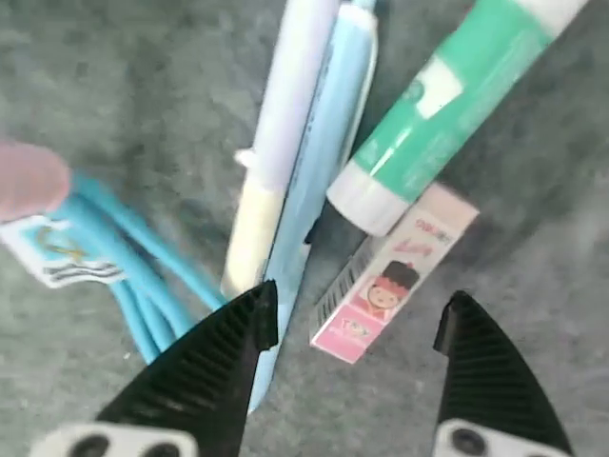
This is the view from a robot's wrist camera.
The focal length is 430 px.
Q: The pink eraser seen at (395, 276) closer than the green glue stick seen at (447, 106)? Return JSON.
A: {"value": false}
